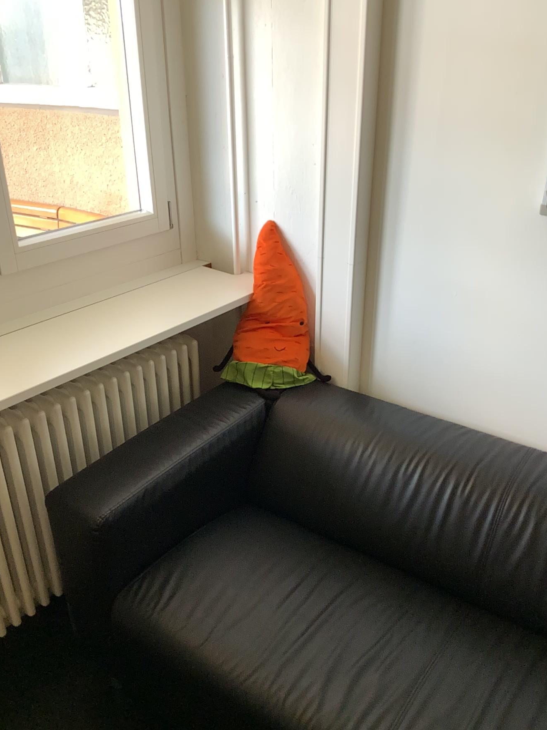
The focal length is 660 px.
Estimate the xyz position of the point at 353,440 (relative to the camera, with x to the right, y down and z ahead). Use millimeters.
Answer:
(214, 202, 1775)

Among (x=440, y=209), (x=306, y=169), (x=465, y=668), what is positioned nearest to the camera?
(x=465, y=668)

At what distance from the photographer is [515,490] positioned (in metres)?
1.57

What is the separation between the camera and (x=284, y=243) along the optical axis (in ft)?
6.66

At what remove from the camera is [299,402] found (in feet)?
6.27

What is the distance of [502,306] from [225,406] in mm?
857

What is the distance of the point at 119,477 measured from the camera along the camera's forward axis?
1.81 m

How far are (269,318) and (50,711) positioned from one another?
123 cm

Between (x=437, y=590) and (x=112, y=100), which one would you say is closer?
(x=437, y=590)

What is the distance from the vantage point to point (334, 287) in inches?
75.7

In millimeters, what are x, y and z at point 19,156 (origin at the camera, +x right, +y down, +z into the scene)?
(-1069, -877, 2790)

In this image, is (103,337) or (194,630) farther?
(103,337)

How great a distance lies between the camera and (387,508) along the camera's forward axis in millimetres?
1699

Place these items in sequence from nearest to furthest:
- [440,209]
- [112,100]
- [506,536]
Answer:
[506,536]
[440,209]
[112,100]

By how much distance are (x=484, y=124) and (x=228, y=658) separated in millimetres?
1330

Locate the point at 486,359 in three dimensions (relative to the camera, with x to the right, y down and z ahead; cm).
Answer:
(57, -2, 176)

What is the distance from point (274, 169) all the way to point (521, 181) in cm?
73

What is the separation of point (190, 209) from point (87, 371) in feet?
2.61

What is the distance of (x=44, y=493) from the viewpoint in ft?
5.82

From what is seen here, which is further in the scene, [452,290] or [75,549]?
[452,290]

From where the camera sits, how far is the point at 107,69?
7.43 ft

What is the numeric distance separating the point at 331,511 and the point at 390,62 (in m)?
1.17

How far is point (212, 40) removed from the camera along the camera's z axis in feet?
6.33
